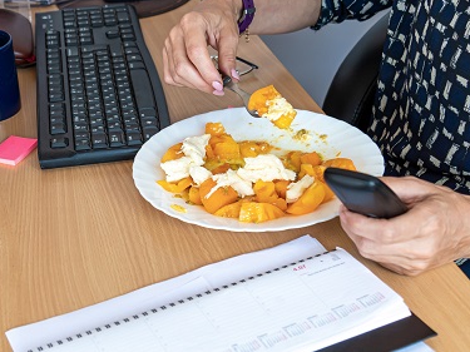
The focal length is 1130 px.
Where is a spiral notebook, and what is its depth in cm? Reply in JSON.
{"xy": [252, 313], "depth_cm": 95.5}
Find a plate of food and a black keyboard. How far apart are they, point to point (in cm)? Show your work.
Plate of food: at (253, 130), depth ≈ 121.4 cm
Black keyboard: at (94, 87), depth ≈ 127.4 cm
Offset in the image plane ≈ 18.3 cm
Depth offset = 127.4 - 121.4 = 6.0 cm
Total distance = √(offset in the image plane² + depth offset²) = √(18.3² + 6.0²) = 19.3 cm
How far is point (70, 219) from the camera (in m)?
1.09
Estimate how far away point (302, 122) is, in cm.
121.6
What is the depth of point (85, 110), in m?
1.23
